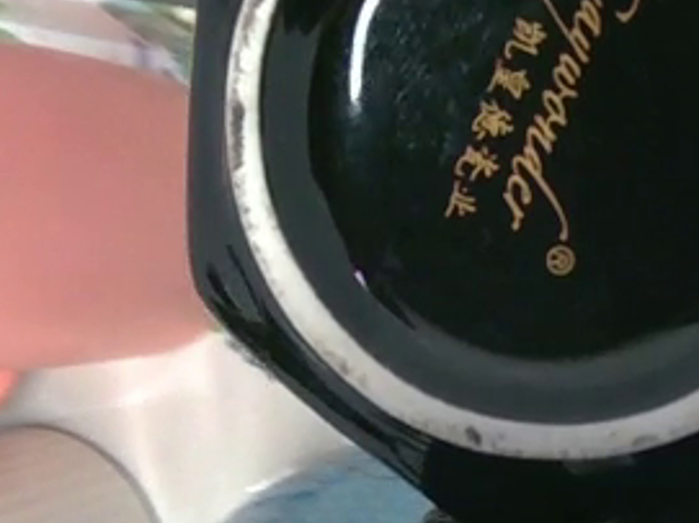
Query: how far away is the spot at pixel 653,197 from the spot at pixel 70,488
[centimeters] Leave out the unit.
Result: 27.1
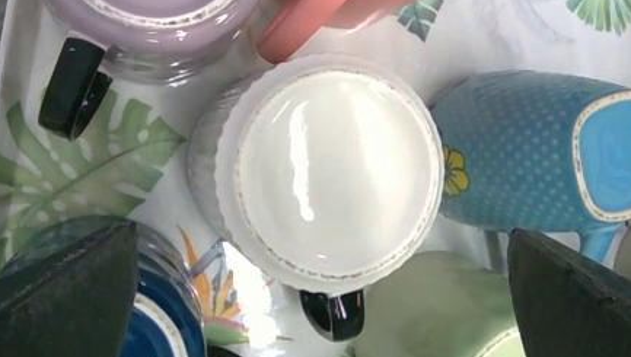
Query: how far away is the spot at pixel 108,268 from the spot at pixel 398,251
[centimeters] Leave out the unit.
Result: 11.9
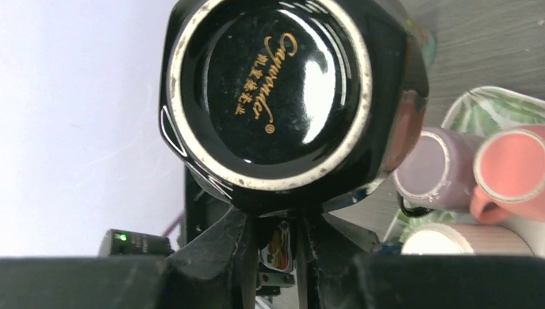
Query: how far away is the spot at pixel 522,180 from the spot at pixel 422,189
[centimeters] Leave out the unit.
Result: 10.3
